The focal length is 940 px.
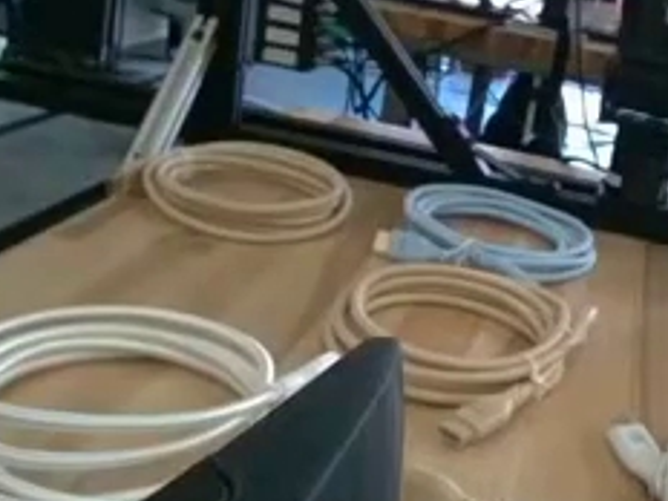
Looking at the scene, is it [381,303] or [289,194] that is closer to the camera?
[381,303]

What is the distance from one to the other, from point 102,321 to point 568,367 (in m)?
0.247

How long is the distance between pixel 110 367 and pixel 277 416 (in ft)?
1.319

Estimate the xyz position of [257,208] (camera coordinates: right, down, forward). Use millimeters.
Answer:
(-48, -28, 654)

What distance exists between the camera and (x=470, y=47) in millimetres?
1668

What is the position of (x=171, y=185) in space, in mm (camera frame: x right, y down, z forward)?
(-107, -45, 673)

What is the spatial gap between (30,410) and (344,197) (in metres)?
0.342

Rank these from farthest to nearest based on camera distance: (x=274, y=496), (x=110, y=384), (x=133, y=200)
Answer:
1. (x=133, y=200)
2. (x=110, y=384)
3. (x=274, y=496)

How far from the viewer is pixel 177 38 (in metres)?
0.813

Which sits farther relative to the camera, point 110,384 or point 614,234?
point 614,234

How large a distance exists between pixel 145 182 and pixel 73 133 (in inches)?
6.69

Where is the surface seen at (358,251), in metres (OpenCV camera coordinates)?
(0.018, 0.001, 0.638)

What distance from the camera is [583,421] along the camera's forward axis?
1.516 feet

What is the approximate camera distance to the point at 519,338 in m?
0.545

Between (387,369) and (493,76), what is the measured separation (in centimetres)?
168.5

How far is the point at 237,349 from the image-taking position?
48.9 cm

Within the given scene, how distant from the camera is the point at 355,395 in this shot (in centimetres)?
9.1

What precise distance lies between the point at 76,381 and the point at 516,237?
0.349 m

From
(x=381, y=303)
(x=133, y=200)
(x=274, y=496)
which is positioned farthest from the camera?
(x=133, y=200)

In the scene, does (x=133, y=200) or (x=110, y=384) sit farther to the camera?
(x=133, y=200)

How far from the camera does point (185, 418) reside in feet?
1.351

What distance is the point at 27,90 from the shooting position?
2.876ft

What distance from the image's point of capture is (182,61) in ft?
2.495
